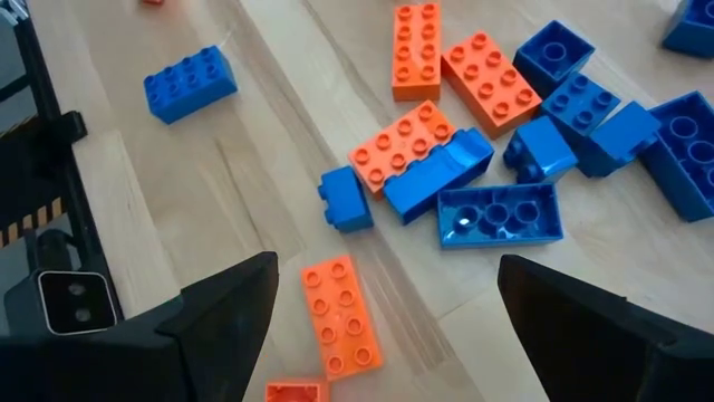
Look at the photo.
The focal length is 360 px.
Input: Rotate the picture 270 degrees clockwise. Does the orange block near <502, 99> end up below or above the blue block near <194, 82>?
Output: above
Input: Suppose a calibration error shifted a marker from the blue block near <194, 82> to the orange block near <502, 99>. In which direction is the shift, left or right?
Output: right
